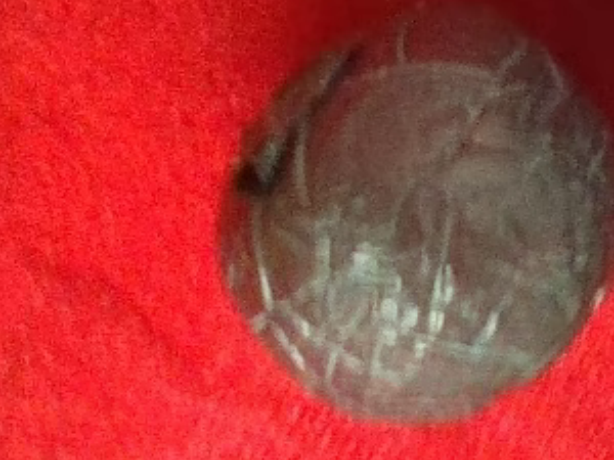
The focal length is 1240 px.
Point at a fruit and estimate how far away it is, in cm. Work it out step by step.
Pixel: (418, 217)
Edge pixels: (270, 346), (577, 94)
Size in pixels = sqrt((577 - 270)^2 + (346 - 94)^2) = 397 px
Physical size: about 5.3 cm
Depth = focal length * physical size / size in pixels = 1240 * 5.3 / 397 = 16.6 cm
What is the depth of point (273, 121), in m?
0.170
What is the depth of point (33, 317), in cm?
21.3
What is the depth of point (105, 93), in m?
0.201
